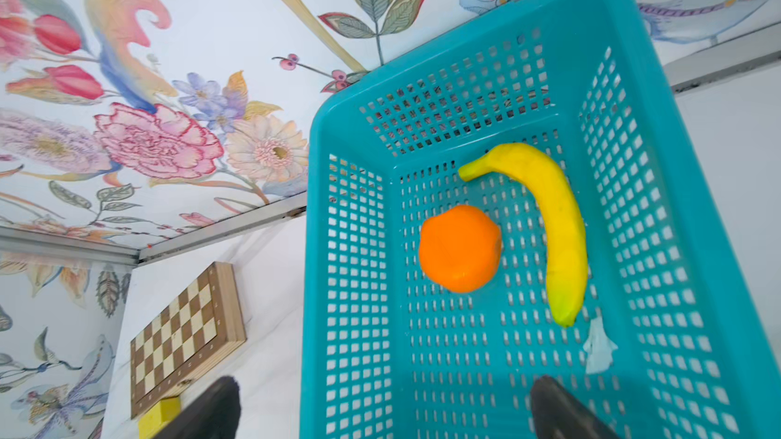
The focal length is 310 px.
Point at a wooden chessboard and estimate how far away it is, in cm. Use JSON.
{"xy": [195, 333], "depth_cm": 45.5}
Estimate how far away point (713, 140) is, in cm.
23.6
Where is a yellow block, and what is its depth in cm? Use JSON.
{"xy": [157, 416], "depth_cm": 45.5}
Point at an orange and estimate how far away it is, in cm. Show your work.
Location: (459, 251)
Opposite edges: (455, 292), (465, 205)
Apparent size = sqrt((465 - 455)^2 + (292 - 205)^2) = 88 px
Physical size: about 7.0 cm
Depth = focal length * physical size / apparent size = 310 * 7.0 / 88 = 24.7 cm
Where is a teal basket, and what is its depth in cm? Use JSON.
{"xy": [422, 360], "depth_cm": 30.7}
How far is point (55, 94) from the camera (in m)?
0.298
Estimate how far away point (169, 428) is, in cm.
7.2
